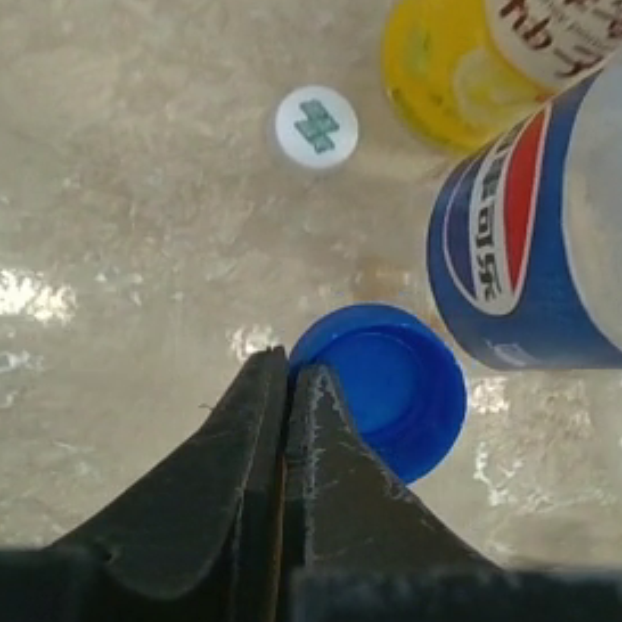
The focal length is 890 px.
Q: If every pixel's x is replaced by image width minus x, does the blue label at (500, 274) then sit to the right or left of the white cap at (313, 126)?
A: Left
Q: Was the camera aimed too far left to have the blue label at (500, 274) centred?
A: Yes
Q: If the camera faces along -z, as in OpenGL, which would have the larger z coordinate, the white cap at (313, 126) or the blue cap at (399, 377)?
A: The blue cap
